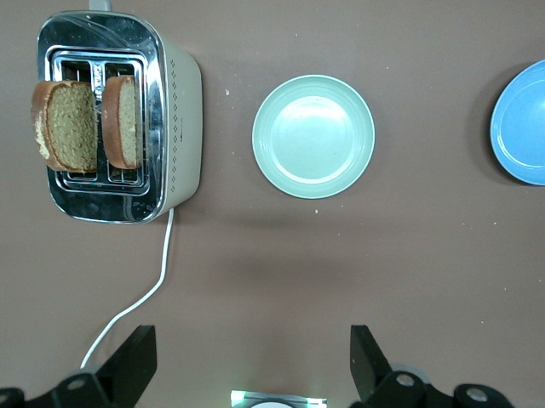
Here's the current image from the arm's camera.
[request] If the toaster swapped spots with whatever lies at the centre of the frame, would the centre item head left or right?
A) right
B) left
[reply] B
[request] To slide the toaster to the horizontal centre of the photo, which way should it move, right or left?
A) right
B) left
[reply] A
